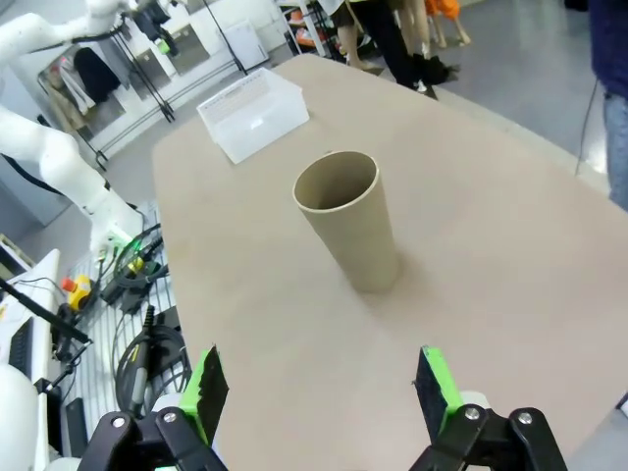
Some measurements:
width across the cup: 0.075m
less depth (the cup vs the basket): The cup
